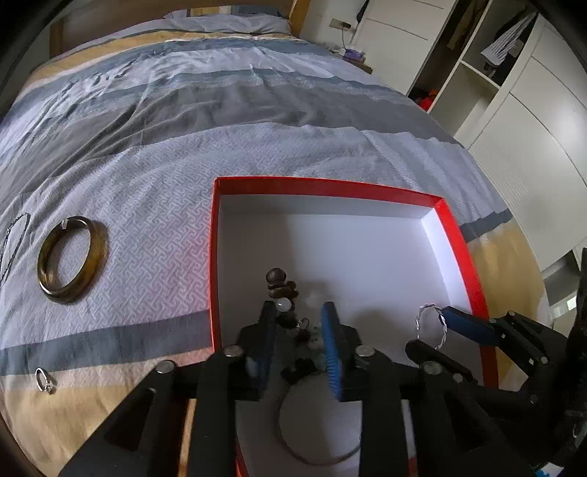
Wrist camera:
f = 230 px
In this picture, how far from the camera is the spot at column 207, row 274? Give it in centimetres.

14.0 centimetres.

What depth does the camera see the spot at column 173, row 210 at? Give it in centimetres.

15.5 centimetres.

Which is the far one, the spot at column 276, row 142 or the spot at column 304, row 359?

The spot at column 276, row 142.

Estimate the distance from the camera to the spot at column 294, row 422. Give it in centimetres.

10.8 centimetres.

The spot at column 438, row 273 or the spot at column 385, row 344, which one's closer?

The spot at column 385, row 344.

How far are the spot at column 276, row 142 and the spot at column 207, row 274 from each other? Give it in centimetres.

15.2 centimetres.

